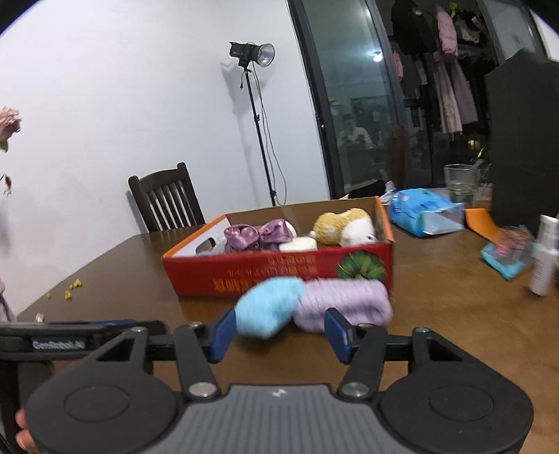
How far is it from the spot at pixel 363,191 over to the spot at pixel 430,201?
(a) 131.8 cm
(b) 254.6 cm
(a)
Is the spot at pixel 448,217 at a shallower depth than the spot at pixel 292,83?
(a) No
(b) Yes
(b)
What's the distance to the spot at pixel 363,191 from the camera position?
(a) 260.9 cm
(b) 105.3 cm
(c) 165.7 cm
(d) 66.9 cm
(c)
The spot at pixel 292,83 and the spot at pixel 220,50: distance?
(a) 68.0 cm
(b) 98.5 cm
(a)
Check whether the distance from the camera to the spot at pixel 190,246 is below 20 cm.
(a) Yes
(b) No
(b)
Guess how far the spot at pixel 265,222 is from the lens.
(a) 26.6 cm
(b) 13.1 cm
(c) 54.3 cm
(c)
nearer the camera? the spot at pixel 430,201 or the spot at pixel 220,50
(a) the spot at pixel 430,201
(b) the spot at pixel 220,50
(a)
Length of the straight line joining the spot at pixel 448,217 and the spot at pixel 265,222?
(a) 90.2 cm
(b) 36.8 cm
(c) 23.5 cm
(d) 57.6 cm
(b)
